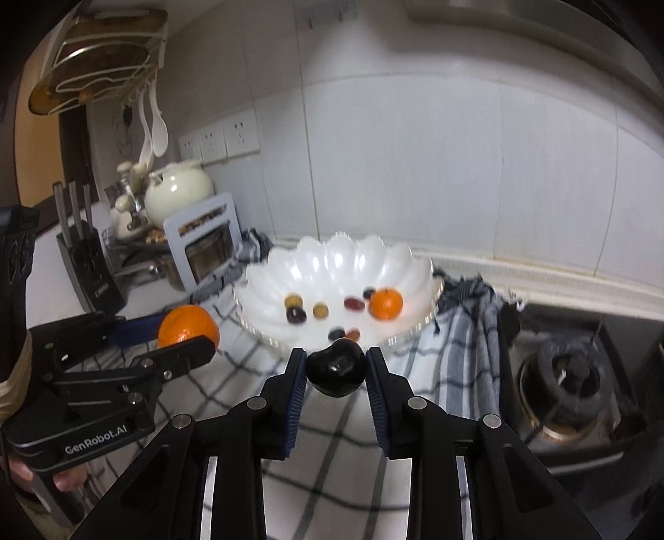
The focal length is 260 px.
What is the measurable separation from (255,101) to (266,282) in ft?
1.17

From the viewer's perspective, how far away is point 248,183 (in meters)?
0.49

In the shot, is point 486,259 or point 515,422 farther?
point 486,259

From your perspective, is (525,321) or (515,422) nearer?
(515,422)

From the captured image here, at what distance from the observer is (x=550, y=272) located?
349 millimetres

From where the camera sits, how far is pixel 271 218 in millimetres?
524

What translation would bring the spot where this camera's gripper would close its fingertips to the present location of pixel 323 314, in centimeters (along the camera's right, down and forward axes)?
(-1.8, 0.4, 22.7)

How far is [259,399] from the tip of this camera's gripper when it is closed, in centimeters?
5.9

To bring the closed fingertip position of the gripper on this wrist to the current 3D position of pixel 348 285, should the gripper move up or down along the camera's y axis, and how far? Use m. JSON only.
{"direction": "up", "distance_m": 0.036}

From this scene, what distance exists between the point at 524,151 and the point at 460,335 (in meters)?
0.31

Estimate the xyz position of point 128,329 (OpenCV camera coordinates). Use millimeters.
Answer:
(-139, 29, 128)

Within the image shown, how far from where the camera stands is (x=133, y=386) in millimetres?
82

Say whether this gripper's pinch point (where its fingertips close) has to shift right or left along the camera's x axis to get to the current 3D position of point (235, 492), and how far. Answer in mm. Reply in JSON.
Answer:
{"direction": "left", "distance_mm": 24}

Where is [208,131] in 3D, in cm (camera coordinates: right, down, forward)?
(-28.7, -34.6, 44.5)

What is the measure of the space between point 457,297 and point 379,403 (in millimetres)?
314

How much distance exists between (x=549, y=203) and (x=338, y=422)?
0.46m

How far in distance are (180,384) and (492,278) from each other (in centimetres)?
52.7

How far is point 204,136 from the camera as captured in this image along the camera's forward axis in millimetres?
456

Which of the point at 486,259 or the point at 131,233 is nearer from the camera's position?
the point at 486,259

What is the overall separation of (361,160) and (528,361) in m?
0.40

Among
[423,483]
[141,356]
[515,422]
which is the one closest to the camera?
[423,483]

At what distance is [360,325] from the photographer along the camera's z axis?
34.8 cm

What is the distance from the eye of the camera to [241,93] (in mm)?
381

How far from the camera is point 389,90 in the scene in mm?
312

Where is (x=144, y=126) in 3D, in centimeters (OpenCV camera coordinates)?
(-43.4, -36.1, 36.9)

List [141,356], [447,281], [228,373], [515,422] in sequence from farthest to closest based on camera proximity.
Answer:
[447,281] > [228,373] > [515,422] > [141,356]

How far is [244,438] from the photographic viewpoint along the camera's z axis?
0.06 m
